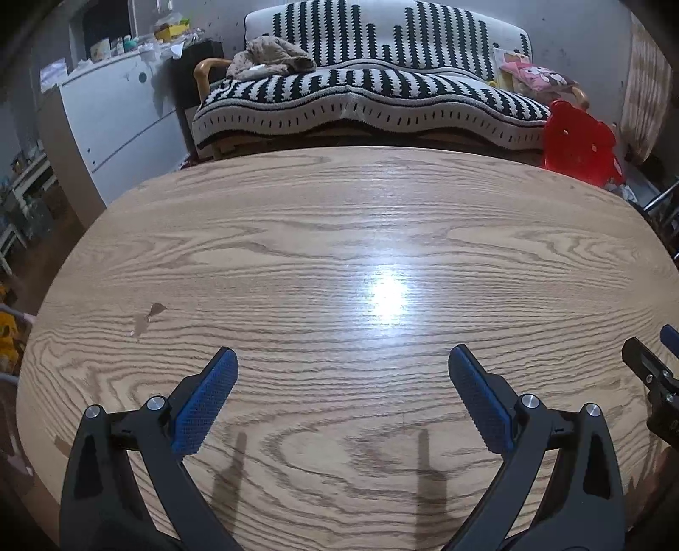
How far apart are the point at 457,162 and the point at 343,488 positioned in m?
0.39

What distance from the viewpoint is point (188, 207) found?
284 mm

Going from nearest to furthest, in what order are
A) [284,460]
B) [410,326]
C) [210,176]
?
[284,460]
[410,326]
[210,176]

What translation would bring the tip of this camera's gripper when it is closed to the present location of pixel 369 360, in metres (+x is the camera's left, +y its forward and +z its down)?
(-0.019, 0.027, 0.019)

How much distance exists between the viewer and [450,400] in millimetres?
136

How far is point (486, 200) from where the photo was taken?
10.38 inches

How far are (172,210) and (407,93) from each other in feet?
2.59

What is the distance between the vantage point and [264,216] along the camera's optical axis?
257 mm

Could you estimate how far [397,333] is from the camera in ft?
0.55

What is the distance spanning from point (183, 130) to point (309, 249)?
5.283ft

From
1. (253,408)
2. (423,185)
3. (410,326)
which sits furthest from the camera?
(423,185)

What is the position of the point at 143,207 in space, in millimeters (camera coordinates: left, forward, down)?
(299, 305, -103)

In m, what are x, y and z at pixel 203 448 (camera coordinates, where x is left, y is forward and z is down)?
(0.085, 0.120, 0.108)

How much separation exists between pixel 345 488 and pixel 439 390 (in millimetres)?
81

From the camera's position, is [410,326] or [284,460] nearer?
[284,460]

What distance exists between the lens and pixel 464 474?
10.5cm

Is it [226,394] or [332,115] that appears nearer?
[226,394]

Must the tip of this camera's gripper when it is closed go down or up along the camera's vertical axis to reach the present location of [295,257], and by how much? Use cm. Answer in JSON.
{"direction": "up", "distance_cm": 5.0}

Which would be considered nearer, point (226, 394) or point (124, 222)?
point (226, 394)

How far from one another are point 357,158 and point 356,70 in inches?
31.07

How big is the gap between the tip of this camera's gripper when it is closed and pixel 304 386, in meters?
0.04

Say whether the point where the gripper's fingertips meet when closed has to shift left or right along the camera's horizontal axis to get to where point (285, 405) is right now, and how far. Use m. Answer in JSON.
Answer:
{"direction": "left", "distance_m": 0.033}

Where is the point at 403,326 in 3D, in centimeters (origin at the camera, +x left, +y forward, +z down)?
(-4.3, 17.2, 3.5)

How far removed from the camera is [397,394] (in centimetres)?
14.2

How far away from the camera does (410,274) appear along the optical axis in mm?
200

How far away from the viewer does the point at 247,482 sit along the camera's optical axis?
10.8cm

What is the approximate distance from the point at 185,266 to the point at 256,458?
0.595 ft
